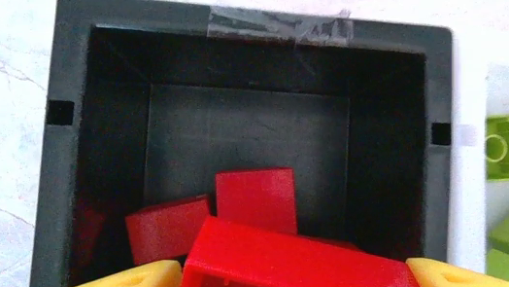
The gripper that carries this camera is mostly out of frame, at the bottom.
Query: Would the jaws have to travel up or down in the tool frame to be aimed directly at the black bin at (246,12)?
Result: Up
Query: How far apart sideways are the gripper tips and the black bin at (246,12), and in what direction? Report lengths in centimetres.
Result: Left: 1.3 cm
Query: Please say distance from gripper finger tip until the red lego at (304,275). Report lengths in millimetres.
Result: About 21 mm
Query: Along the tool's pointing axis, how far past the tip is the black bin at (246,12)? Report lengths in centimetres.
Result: About 5.0 cm
